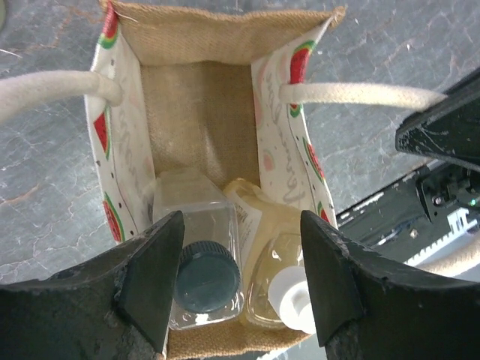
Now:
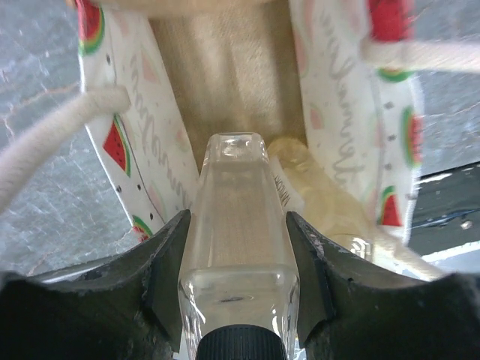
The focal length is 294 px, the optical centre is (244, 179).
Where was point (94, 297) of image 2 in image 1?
on the gripper
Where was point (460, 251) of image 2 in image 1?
[419, 259]
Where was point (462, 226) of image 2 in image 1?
[411, 235]
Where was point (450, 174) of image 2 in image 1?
[383, 193]
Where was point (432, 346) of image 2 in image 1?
on the gripper
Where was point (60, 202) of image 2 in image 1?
hidden
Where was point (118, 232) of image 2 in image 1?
hidden
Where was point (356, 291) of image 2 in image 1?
on the gripper
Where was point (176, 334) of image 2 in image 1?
on the gripper
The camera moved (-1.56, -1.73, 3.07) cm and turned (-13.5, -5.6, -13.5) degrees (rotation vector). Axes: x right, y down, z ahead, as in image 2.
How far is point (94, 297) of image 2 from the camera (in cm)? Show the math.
Match in image 1: it moves with the camera, so can't triangulate
Depth by eye ≈ 4.7 cm
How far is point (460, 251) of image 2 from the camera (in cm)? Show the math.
Match in image 1: (419, 259)
Lens distortion: small
Corrected for the turn = (419, 259) rotated by (13.5, 5.6, 13.5) degrees = (433, 233)
Disparity in x = 433 − 460 = -27 px
Pixels from centre = 433 − 244 = 189 px
Depth = (focal length × move right − pixels from centre × move ahead) / disparity = (294 × (-1.56) − 189 × 3.07) / (-27) = (-458.64 − 580.23) / (-27) = -1038.87 / (-27) = 38.5 cm
